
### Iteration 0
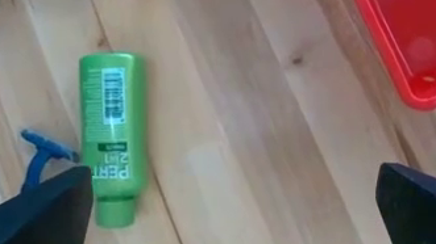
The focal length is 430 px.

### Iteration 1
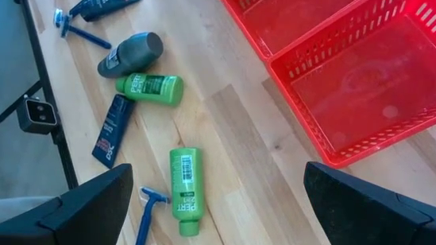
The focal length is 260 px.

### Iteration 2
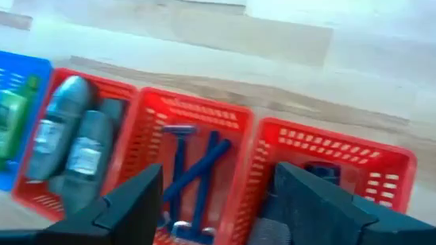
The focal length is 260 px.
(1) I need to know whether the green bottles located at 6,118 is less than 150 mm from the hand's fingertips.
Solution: No.
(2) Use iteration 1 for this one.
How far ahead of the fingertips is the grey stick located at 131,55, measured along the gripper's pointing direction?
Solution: Approx. 254 mm.
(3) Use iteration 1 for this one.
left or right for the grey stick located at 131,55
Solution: Left.
